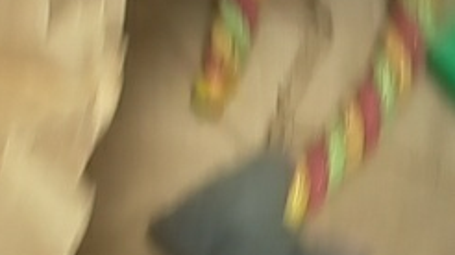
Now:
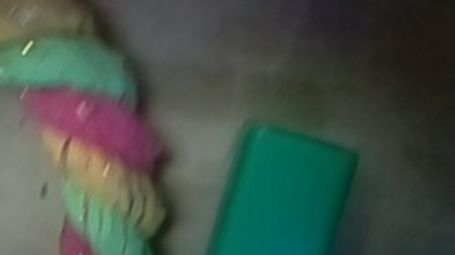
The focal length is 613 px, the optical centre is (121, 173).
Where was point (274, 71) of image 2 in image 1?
out of view
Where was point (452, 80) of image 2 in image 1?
out of view
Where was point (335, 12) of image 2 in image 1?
out of view
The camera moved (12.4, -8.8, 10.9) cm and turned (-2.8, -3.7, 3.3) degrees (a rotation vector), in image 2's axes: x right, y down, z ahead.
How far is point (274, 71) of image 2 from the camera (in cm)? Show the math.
Same point in image 1: out of view, so can't triangulate
Depth ≈ 10.5 cm
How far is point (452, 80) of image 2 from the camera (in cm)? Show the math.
Same point in image 1: out of view, so can't triangulate
Depth ≈ 10.1 cm
